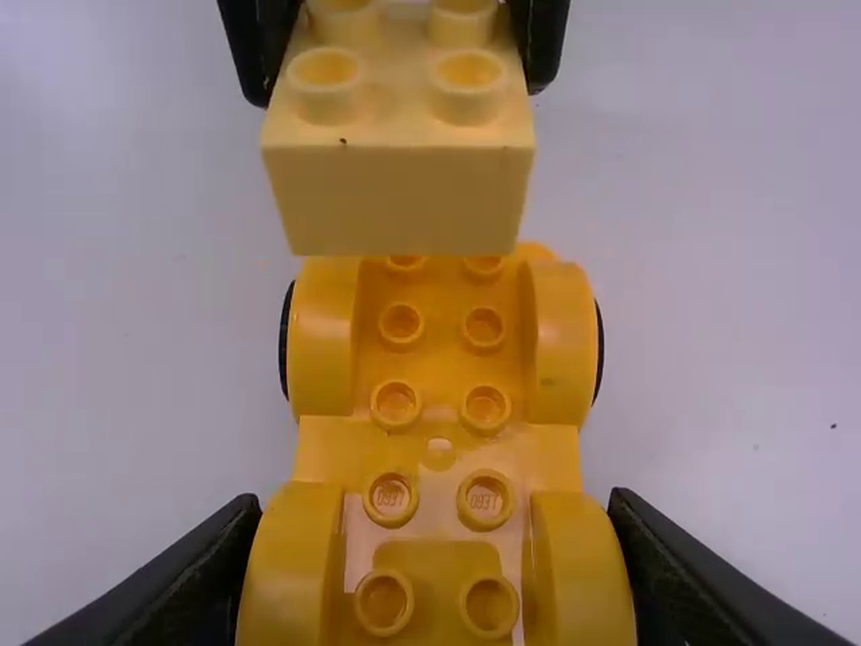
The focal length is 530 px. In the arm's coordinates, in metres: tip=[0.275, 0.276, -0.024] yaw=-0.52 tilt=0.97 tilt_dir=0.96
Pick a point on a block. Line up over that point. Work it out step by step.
Block: pixel (396, 195)
Going straight down, the gripper lands at: (436, 522)
Gap right in the image ~ -0.010 m
Gap up in the image ~ 0.032 m
Image right, in the arm's axes = (cos(yaw), sin(yaw)) = (cos(-0.52), sin(-0.52)) = (0.868, -0.497)
Image up, in the arm's axes = (-sin(yaw), cos(yaw)) = (0.497, 0.868)
Move = gap right * image right + gap up * image up = -0.010 * (0.868, -0.497) + 0.032 * (0.497, 0.868) = (0.007, 0.033) m
New position = tip + move = (0.275, 0.276) + (0.007, 0.033) = (0.282, 0.309) m
Length of the move = sqrt(0.007**2 + 0.033**2) = 0.034 m
Lined up before the move (within 0.02 m)? 0.034 >= 0.02, so no
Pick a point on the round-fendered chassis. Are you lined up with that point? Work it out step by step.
Round-fendered chassis: pixel (320, 455)
Going straight down, the gripper lands at: (436, 522)
Gap right in the image ~ -0.021 m
Gap up in the image ~ 0.010 m
Image right, in the arm's axes = (cos(yaw), sin(yaw)) = (cos(-0.52), sin(-0.52)) = (0.868, -0.497)
Image up, in the arm's axes = (-sin(yaw), cos(yaw)) = (0.497, 0.868)
Move = gap right * image right + gap up * image up = -0.021 * (0.868, -0.497) + 0.010 * (0.497, 0.868) = (-0.013, 0.019) m
New position = tip + move = (0.275, 0.276) + (-0.013, 0.019) = (0.262, 0.295) m
Length of the move = sqrt((-0.013)**2 + 0.019**2) = 0.023 m
Lined up (within 0.02 m)? 0.023 >= 0.02, so no
